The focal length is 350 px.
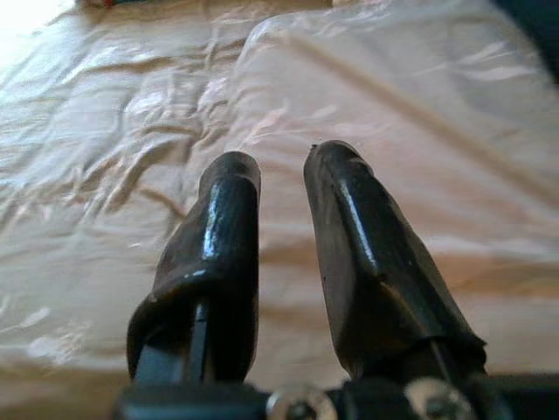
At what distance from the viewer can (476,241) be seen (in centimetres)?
25.3

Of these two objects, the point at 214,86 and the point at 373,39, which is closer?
the point at 373,39

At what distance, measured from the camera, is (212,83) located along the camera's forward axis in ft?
2.126

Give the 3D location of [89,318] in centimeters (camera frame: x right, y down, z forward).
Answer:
(-21.0, 12.7, 38.9)

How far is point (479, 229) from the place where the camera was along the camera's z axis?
257 millimetres

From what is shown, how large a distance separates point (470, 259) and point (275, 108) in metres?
0.257

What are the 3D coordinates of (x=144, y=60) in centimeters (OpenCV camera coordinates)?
(-27.8, -30.0, 73.0)

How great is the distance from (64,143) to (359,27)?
20.06 inches

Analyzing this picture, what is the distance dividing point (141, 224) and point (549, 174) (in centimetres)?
44.0

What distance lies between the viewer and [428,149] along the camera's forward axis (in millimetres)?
312

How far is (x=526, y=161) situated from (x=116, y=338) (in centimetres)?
42.1

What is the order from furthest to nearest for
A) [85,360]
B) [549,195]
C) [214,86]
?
[214,86], [85,360], [549,195]

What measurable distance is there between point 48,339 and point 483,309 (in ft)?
1.393

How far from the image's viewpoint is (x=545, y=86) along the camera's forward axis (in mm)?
335

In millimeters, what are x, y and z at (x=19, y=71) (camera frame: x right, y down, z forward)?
(-564, -291, 766)

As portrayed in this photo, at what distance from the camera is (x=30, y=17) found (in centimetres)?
90.7

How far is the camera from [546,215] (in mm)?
251

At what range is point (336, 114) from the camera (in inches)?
14.51

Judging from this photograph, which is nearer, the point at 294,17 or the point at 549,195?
the point at 549,195

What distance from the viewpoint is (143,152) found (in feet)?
1.769

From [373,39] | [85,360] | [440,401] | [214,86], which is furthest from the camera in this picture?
[214,86]

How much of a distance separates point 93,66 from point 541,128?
798mm

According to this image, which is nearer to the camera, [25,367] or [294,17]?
[25,367]
